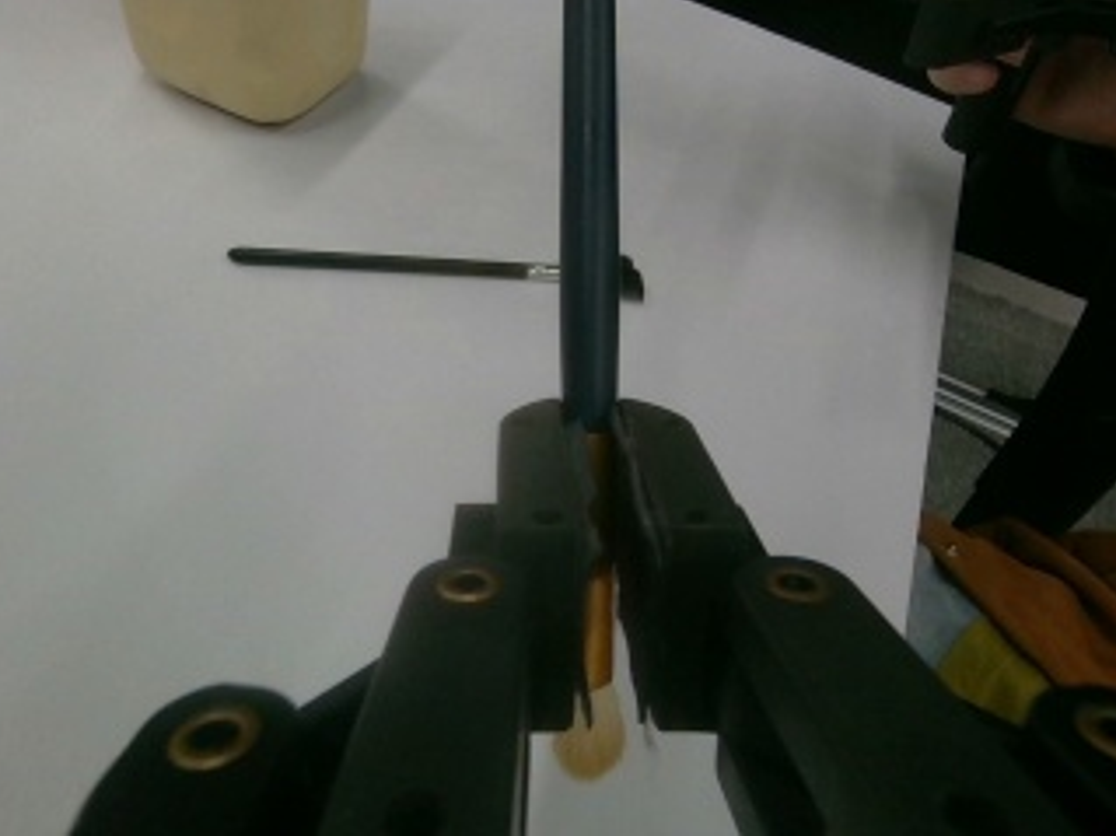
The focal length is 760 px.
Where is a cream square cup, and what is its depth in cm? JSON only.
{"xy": [250, 50], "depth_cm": 29.8}
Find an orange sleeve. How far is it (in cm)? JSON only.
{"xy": [1107, 610], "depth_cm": 33.1}
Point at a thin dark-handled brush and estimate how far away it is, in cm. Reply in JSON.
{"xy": [589, 208], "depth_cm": 8.2}
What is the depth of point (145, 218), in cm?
28.6
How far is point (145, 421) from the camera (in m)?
0.23
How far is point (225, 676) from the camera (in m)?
0.20
